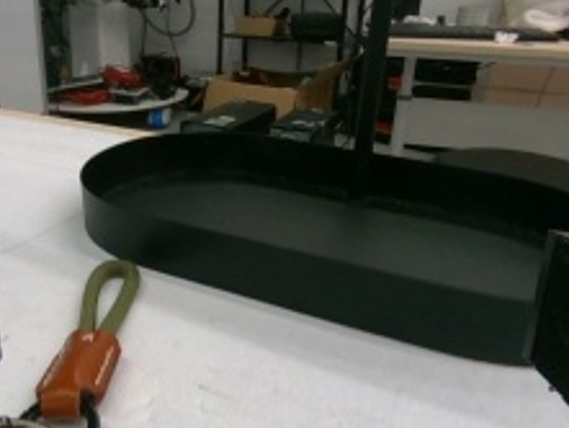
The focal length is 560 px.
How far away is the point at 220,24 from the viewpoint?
336.5 centimetres

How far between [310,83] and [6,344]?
8.513 feet

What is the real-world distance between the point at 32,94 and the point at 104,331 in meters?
2.219

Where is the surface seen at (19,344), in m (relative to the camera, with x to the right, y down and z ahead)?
(-0.105, 0.052, 0.208)

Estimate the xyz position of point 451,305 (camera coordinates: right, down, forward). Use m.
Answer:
(0.062, 0.035, 0.221)

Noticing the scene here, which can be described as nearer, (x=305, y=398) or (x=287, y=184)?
(x=305, y=398)

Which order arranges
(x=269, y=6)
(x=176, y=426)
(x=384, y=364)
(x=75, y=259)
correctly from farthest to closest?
(x=269, y=6) > (x=75, y=259) > (x=384, y=364) > (x=176, y=426)

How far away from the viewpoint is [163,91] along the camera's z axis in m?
3.107

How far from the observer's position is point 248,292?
255mm

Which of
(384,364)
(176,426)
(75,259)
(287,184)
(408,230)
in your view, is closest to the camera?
(176,426)

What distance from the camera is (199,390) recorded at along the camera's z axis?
7.70 inches

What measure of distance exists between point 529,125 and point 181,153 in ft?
6.047

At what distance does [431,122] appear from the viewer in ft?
6.688

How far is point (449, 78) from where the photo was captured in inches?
96.86

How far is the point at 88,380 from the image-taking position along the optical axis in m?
0.177

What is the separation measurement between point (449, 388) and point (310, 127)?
1735mm

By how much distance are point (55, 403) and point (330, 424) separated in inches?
3.57

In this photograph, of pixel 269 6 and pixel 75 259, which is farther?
pixel 269 6

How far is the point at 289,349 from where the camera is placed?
22.4 cm

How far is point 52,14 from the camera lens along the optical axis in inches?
111.46

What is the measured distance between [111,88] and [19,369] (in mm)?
2975

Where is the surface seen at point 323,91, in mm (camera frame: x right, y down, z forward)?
(178, -602, 2842)

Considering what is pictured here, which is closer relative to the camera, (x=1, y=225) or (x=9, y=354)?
(x=9, y=354)
